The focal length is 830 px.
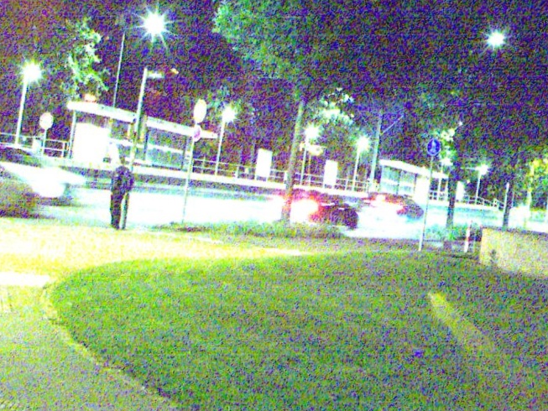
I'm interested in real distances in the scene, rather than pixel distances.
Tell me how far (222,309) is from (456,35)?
3303 cm

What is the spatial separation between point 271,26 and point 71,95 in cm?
3516

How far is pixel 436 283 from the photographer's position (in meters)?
7.54

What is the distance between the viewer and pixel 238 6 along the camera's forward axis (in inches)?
956

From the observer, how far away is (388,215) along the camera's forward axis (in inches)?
1771

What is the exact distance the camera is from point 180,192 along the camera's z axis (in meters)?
44.4

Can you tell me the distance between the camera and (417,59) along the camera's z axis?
24.8 m

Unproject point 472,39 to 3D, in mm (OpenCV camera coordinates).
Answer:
(8708, -7060, 36269)

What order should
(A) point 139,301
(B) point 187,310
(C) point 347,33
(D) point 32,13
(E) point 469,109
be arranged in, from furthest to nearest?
(D) point 32,13, (E) point 469,109, (C) point 347,33, (A) point 139,301, (B) point 187,310

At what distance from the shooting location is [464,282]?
24.7 ft

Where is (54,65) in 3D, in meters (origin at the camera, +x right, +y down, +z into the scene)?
(-15.09, -9.30, 56.54)

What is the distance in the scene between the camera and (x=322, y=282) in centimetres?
799

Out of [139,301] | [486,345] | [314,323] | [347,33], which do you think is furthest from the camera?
[347,33]

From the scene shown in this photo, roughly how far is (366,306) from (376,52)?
17394 mm

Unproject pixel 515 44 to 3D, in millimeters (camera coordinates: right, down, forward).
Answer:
(10421, -6682, 35673)

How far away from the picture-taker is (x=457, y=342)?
6.11m

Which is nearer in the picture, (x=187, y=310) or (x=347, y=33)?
(x=187, y=310)

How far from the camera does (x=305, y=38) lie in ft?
76.2

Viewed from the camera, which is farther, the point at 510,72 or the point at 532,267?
the point at 510,72

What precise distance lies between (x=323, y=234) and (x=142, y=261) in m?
13.3

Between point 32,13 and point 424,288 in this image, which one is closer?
point 424,288

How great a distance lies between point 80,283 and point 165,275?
0.97 meters

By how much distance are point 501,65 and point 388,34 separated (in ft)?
40.8
